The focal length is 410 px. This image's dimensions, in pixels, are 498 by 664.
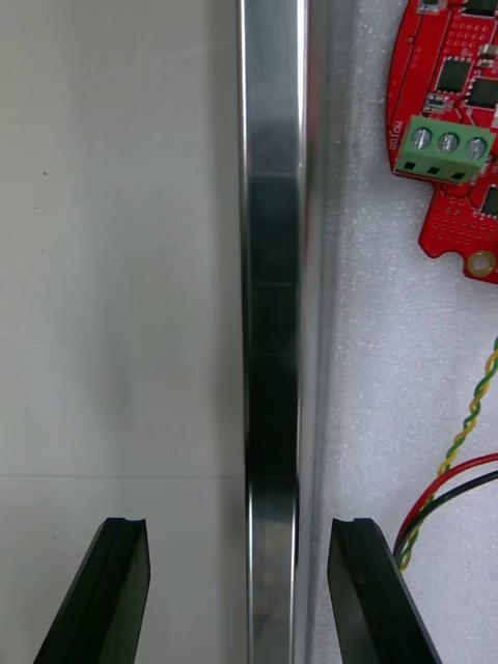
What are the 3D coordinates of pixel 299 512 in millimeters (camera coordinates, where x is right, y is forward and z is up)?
(14, 94, -41)

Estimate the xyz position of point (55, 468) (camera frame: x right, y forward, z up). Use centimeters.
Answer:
(-6.0, 13.1, -4.4)

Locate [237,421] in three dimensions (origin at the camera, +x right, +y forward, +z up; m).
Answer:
(-0.001, 0.120, -0.026)

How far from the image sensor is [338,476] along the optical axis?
0.384 ft

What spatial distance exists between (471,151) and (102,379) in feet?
0.348

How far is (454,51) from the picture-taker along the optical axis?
8.3 centimetres

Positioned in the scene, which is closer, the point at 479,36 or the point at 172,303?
the point at 479,36

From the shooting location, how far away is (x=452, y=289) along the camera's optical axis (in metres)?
0.099

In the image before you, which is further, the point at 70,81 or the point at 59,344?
the point at 59,344

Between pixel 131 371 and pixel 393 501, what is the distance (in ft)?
0.278

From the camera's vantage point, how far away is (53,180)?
10.4 centimetres

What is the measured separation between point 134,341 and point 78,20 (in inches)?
3.05

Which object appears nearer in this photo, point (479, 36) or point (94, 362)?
point (479, 36)

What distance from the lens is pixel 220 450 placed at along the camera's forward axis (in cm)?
12.4

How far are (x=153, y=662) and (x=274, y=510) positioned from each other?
0.114m

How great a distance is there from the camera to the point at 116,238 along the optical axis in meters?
0.107

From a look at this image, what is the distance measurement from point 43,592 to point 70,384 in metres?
0.088

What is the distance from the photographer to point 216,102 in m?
0.095

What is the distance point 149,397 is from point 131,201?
55mm

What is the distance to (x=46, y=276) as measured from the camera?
0.112m

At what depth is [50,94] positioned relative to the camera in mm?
97
